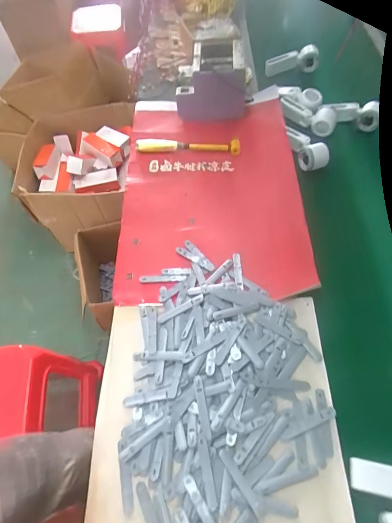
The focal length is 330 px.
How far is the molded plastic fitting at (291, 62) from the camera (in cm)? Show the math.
Opposite edges: (265, 74), (319, 54)
Real span across the view ~ 17.5 cm
Span in pixels = sqrt((319 - 265)**2 + (74 - 54)**2) = 58 px
Depth = focal length * real span / span in pixels = 330 * 17.5 / 58 = 99.6 cm
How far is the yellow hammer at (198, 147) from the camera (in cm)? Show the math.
Opposite edges: (135, 147), (240, 147)
Real span across the view ~ 26.8 cm
Span in pixels = 240 - 135 = 105 px
Depth = focal length * real span / span in pixels = 330 * 26.8 / 105 = 84.2 cm
